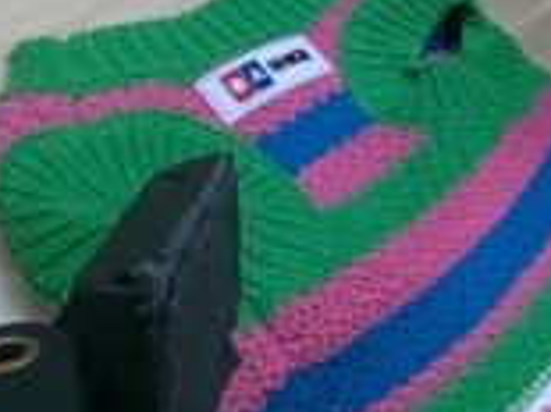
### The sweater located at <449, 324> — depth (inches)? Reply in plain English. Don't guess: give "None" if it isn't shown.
Roughly 6.7 in from the viewpoint.

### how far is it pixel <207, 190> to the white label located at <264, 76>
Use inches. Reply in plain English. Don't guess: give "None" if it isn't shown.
~4.2 in

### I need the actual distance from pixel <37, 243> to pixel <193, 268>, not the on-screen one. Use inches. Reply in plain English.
About 3.1 in, straight-line.

